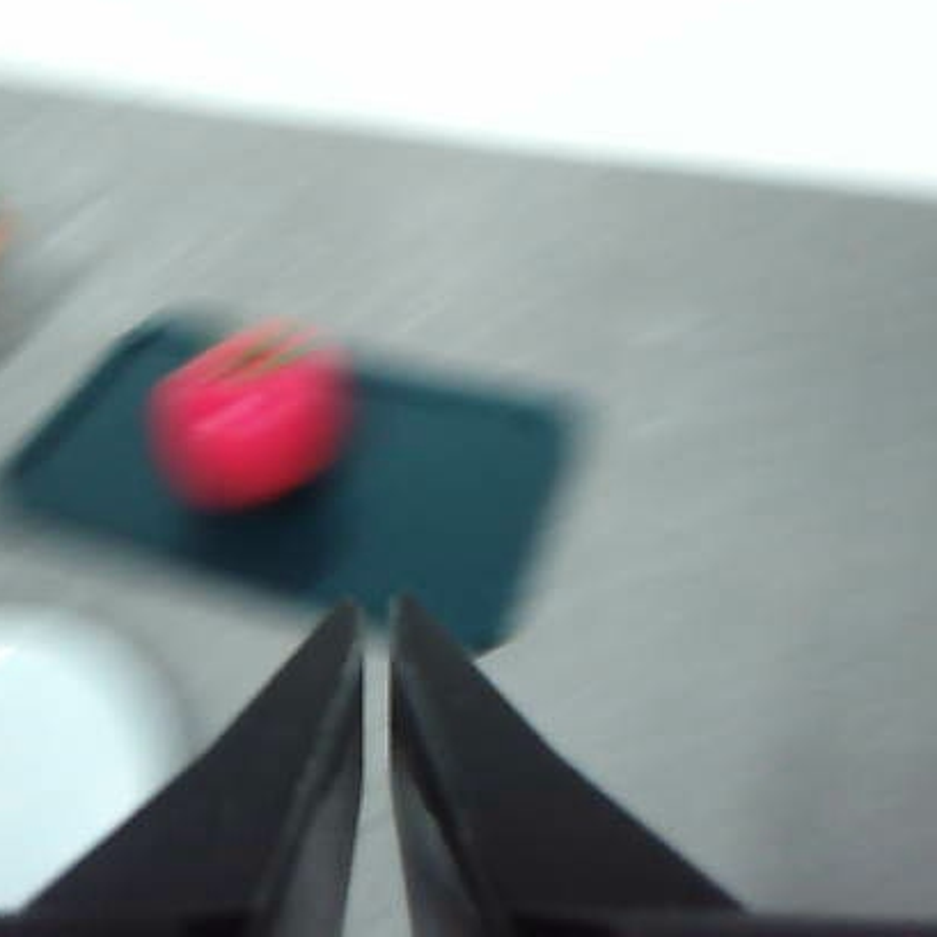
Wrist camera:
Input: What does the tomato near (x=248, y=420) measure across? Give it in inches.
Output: 3.0 in.
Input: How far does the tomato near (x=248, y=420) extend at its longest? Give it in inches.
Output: 4.5 in.
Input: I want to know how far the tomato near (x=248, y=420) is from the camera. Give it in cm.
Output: 44.9 cm.
